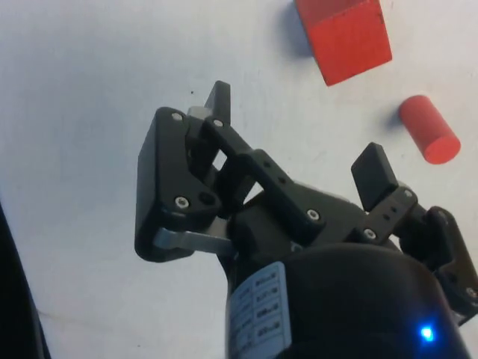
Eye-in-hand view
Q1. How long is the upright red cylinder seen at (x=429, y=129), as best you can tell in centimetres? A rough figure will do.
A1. approximately 7 centimeters

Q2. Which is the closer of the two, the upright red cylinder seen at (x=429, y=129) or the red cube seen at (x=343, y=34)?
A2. the red cube

